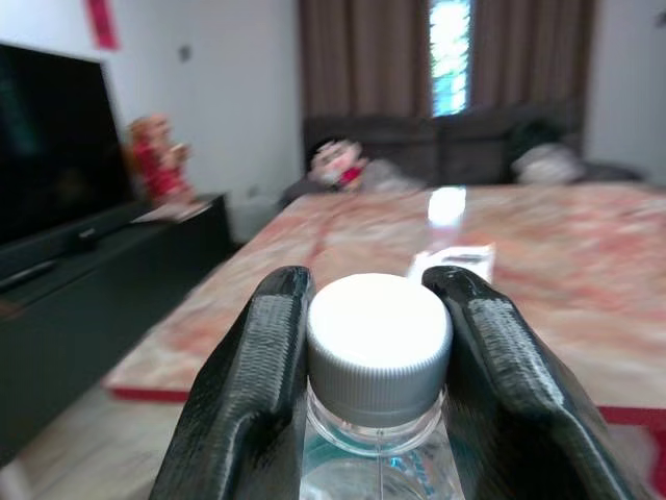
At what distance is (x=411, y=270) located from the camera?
60.2cm

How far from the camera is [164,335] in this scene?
485 mm

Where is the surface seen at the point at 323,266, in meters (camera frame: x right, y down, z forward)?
(-0.020, 0.034, 0.656)

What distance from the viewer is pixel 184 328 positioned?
19.65 inches

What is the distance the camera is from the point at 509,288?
1.729ft

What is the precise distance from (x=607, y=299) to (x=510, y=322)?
506 mm

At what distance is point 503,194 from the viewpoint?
3.372ft

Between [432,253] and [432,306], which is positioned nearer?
[432,306]

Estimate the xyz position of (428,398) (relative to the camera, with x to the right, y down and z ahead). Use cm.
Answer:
(1.6, 2.7, 7.4)

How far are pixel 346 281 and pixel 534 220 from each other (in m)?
0.832

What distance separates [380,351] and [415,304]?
1.5 centimetres

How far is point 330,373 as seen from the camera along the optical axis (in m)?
0.073

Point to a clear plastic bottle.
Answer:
(376,459)

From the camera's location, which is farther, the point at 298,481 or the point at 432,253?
the point at 432,253

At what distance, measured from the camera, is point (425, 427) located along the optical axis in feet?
0.256

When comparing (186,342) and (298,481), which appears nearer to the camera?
(298,481)

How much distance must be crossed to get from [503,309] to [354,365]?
2.7cm

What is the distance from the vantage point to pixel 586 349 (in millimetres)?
393
